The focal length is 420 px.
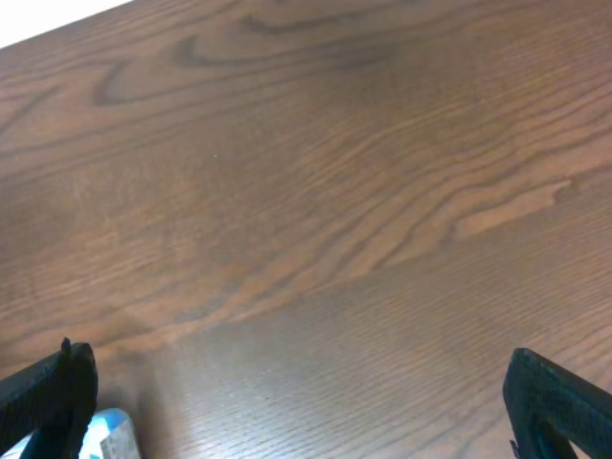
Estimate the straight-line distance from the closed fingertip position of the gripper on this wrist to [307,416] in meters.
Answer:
0.304

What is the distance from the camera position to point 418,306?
0.378 m

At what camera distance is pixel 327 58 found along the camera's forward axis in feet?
1.359

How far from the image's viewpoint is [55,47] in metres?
0.426

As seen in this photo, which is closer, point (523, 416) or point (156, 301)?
point (523, 416)

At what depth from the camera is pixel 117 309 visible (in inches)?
15.22

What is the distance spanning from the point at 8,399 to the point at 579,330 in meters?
0.427

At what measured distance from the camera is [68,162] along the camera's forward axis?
408 mm

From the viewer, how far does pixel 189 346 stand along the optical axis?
380mm

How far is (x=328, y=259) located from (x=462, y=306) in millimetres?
128

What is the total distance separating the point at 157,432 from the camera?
0.370m

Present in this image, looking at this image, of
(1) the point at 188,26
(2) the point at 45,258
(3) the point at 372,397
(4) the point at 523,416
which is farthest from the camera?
(1) the point at 188,26

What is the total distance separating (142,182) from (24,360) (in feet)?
0.655

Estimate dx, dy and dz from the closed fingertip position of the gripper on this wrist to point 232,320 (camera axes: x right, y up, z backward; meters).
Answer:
(-0.066, -0.050, -0.287)

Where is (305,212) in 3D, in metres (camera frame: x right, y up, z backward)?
(-0.001, 0.016, -0.393)

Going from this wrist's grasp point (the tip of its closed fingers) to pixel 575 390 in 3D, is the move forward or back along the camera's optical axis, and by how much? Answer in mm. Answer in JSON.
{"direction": "back", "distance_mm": 21}

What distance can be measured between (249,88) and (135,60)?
0.124 metres

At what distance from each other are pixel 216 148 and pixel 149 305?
0.163m

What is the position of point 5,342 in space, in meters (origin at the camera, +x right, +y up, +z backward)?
(-0.286, -0.107, -0.386)

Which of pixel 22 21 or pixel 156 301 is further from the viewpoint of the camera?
pixel 22 21

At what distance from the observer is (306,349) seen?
0.376 m

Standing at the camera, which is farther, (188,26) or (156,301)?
(188,26)

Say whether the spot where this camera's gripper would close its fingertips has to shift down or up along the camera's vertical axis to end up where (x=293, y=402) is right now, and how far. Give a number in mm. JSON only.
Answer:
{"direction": "down", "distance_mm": 120}

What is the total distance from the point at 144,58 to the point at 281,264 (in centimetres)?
25.6

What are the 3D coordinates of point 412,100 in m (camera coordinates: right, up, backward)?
(0.104, 0.127, -0.405)

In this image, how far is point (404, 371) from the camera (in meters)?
0.371

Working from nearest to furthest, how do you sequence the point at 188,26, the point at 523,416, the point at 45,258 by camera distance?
the point at 523,416, the point at 45,258, the point at 188,26
